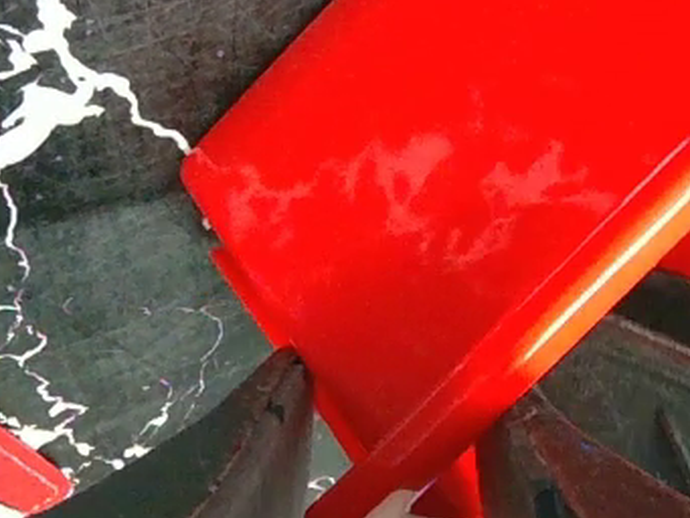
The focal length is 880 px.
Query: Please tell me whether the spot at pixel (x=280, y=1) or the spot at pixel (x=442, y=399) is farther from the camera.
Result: spot at pixel (x=280, y=1)
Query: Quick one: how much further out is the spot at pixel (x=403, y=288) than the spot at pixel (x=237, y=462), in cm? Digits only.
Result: 3.4
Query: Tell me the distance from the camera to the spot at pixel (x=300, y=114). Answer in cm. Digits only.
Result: 14.9
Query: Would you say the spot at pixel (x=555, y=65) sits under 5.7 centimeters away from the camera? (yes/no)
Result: no
